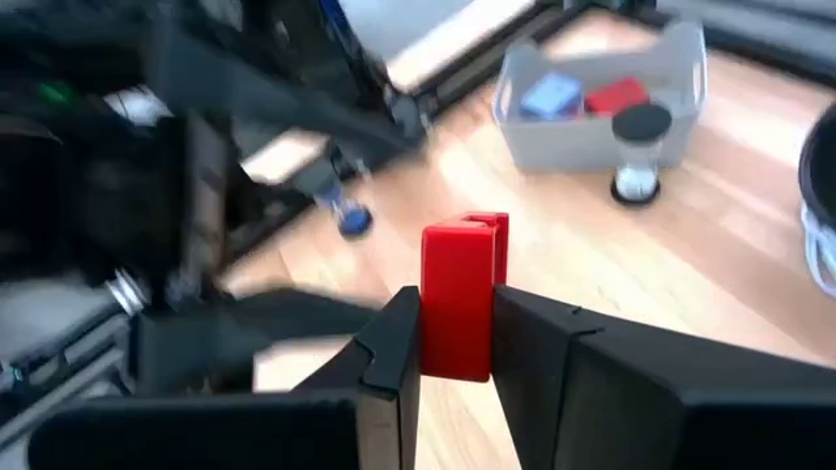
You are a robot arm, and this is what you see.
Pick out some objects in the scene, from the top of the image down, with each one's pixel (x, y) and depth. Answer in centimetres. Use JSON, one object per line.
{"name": "gray plastic bin", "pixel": [673, 71], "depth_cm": 47.5}
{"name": "blue block", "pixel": [555, 95], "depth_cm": 47.5}
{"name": "hourglass", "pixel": [639, 131], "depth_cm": 35.9}

